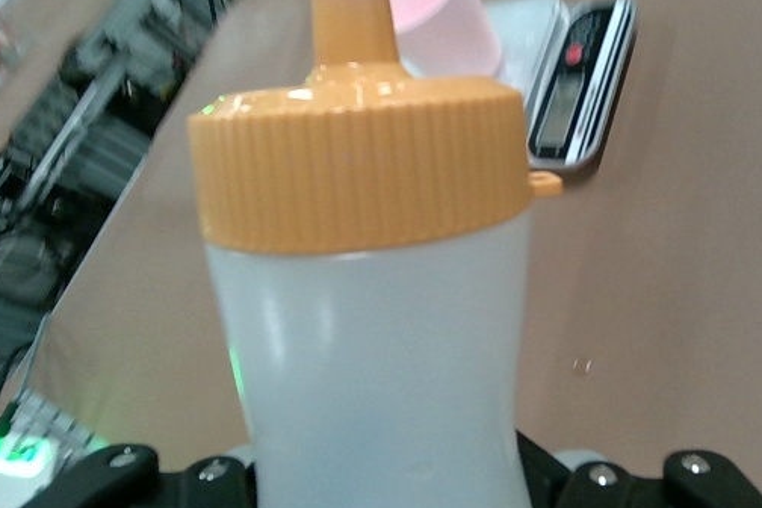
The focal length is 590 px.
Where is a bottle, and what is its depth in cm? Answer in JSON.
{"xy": [366, 192], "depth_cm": 8.0}
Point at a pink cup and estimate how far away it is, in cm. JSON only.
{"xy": [443, 30], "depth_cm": 38.0}
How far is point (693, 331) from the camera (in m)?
0.310
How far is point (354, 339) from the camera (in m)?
0.087
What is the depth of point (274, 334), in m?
0.090
